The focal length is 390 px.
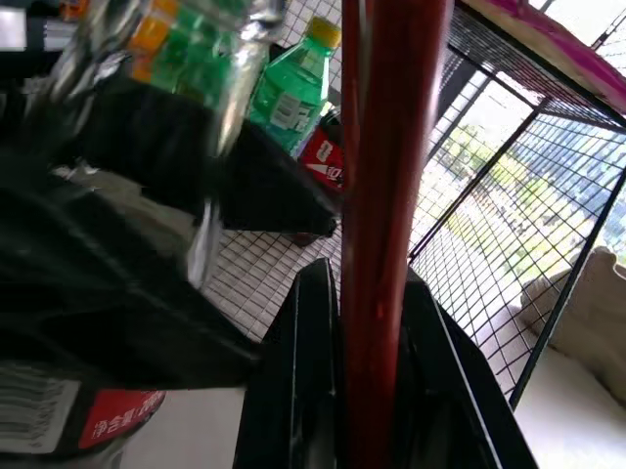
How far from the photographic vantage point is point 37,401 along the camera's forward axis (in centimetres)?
8.0

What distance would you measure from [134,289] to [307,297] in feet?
0.103

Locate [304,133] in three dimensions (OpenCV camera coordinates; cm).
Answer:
(-0.6, -8.4, 32.8)

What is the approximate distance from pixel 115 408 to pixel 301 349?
0.058 meters

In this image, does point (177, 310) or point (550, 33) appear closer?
point (177, 310)

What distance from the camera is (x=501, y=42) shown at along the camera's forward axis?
196 mm

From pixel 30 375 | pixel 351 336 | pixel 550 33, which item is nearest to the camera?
pixel 351 336

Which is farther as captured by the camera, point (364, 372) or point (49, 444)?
point (49, 444)

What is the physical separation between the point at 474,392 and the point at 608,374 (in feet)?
1.673

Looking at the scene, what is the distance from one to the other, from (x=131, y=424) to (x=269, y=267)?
19.7 centimetres

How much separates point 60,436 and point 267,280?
0.196 m

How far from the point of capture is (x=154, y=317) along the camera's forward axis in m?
0.063

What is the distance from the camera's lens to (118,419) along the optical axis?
95 mm

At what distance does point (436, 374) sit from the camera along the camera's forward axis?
0.059 m

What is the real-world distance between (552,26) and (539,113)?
0.183m

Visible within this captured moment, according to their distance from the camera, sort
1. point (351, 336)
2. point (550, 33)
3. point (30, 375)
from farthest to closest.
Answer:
point (550, 33)
point (30, 375)
point (351, 336)

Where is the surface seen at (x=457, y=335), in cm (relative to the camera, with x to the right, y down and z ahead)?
(2.6, 1.8, 6.8)

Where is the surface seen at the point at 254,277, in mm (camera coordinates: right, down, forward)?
(-41, 33, 277)

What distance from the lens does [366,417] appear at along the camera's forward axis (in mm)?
58

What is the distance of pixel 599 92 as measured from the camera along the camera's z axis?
18.0 cm

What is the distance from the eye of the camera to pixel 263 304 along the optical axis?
10.23 inches

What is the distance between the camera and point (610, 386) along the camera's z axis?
1.451ft
